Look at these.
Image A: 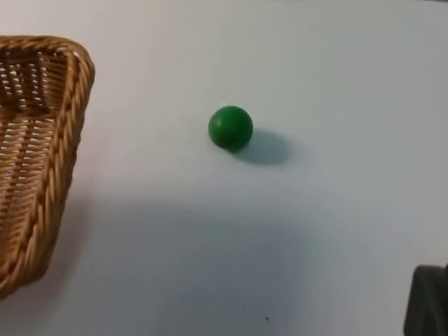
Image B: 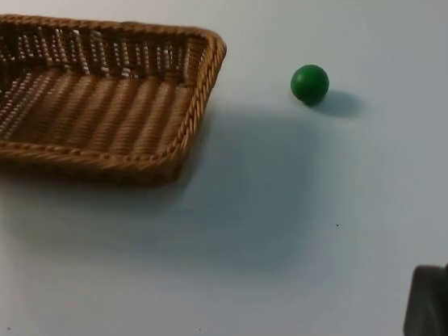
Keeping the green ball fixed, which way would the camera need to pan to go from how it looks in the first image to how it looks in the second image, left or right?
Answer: left
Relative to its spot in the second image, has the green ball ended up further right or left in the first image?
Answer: left
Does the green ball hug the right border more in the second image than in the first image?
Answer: yes
